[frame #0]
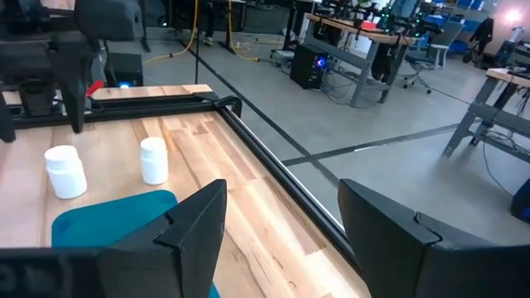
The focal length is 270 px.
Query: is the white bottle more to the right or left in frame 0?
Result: left
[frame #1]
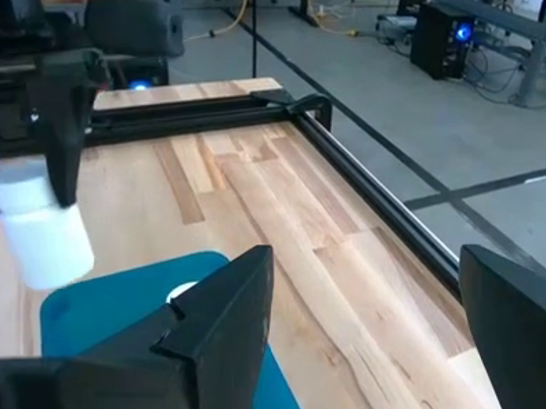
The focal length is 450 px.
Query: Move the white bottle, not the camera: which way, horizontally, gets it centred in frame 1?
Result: right
